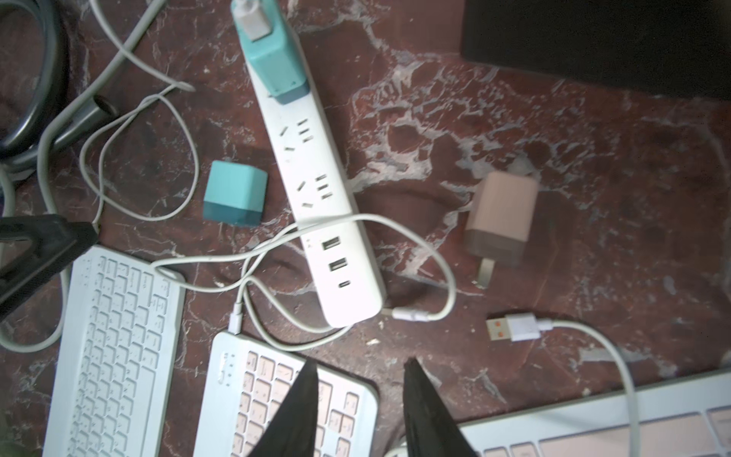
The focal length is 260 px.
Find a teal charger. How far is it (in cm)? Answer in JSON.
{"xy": [237, 183], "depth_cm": 19.9}
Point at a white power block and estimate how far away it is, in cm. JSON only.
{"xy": [339, 251], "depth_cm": 17.2}
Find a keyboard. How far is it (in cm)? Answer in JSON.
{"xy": [125, 305], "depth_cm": 25.5}
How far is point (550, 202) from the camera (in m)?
0.165
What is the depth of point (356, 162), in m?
0.201
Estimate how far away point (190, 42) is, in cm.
25.0
